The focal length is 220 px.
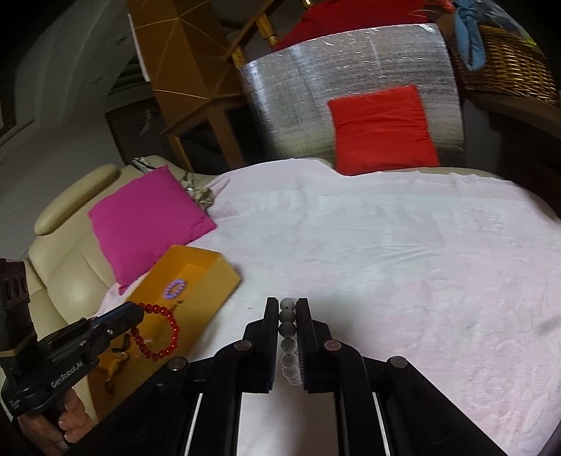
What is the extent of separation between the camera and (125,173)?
0.822 metres

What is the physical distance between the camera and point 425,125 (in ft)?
1.951

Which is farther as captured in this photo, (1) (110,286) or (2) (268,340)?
(1) (110,286)

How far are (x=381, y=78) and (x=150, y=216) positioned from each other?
1044 millimetres

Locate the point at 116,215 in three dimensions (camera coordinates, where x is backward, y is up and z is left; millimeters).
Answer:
(-559, 105, 561)

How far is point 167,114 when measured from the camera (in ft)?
2.991

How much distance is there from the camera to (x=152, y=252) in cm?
56.4

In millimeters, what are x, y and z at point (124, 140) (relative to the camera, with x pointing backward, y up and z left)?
(-3161, 2206, 3306)

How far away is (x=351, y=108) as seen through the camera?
732mm

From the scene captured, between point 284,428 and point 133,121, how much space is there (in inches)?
207.21

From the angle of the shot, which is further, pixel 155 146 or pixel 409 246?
pixel 155 146

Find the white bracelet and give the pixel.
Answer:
(288, 337)

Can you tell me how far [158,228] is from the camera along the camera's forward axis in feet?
1.922

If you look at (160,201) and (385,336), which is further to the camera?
(160,201)

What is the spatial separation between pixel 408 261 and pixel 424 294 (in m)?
0.064

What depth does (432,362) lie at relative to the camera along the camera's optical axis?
6.23 inches

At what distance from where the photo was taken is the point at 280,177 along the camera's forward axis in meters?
0.663

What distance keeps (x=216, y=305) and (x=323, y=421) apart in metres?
0.236
